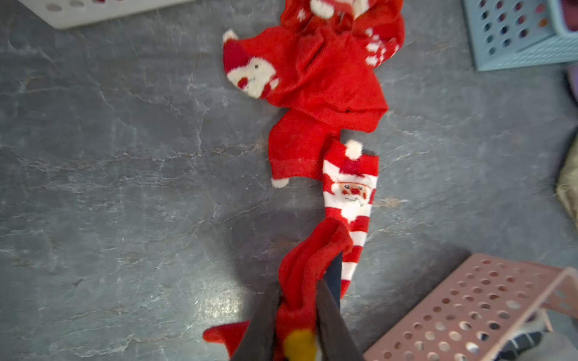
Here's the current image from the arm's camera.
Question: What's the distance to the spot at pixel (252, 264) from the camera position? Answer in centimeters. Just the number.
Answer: 20.3

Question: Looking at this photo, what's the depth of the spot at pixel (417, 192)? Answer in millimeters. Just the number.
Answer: 255

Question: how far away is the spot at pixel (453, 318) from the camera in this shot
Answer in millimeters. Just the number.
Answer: 209

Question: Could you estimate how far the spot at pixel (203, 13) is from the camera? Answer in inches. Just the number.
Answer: 7.8

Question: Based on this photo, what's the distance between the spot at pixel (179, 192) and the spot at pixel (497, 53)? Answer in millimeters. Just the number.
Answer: 404

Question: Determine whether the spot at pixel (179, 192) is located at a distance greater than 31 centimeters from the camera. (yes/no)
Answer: No.

